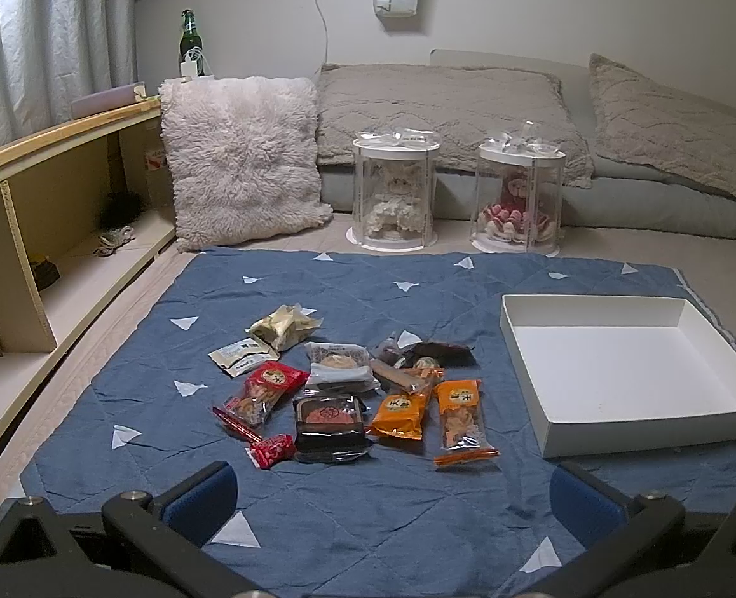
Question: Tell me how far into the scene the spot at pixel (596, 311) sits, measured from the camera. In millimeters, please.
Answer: Its depth is about 658 mm.

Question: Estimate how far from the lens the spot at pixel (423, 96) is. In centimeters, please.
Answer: Its depth is about 116.4 cm.

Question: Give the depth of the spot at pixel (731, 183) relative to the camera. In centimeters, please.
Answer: Close to 103.3 cm.

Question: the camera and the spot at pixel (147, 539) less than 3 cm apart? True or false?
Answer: False.

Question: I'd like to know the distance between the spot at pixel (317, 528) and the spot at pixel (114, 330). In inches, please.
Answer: About 18.6 in, straight-line.

